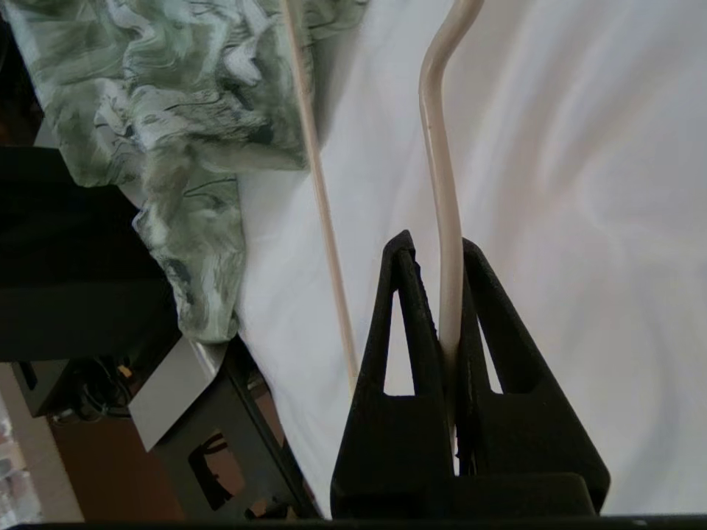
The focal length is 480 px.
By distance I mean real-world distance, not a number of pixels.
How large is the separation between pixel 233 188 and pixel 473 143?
0.181 meters

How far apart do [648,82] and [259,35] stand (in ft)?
0.537

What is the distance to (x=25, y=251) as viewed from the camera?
0.367 meters

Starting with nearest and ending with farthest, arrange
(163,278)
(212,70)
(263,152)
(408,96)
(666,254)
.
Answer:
1. (666,254)
2. (408,96)
3. (263,152)
4. (212,70)
5. (163,278)

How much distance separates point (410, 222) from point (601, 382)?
9.2cm

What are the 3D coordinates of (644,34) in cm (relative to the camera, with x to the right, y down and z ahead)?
(7.0, -5.6, 10.7)

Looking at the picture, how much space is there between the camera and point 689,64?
10.2 cm

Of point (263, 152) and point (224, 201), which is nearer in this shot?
point (263, 152)

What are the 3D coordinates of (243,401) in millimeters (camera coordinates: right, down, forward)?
(-89, 112, 395)

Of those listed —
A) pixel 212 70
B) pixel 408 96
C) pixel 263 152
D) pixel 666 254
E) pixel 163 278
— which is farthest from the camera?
pixel 163 278

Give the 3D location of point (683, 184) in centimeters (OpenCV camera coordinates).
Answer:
(8.2, -2.0, 11.0)

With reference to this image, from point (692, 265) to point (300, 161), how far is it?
17.5 cm

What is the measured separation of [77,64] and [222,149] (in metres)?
0.225

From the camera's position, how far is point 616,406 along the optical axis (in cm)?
13.9

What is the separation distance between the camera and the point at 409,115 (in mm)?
177

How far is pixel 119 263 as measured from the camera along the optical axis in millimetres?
408

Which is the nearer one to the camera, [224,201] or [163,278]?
[224,201]

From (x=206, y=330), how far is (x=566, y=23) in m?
0.323

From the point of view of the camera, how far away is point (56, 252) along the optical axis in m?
0.381

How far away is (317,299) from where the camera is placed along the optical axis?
26.4 centimetres

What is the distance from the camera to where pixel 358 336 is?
0.245m

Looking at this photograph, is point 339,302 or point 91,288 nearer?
point 339,302

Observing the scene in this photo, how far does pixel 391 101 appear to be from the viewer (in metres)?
0.182
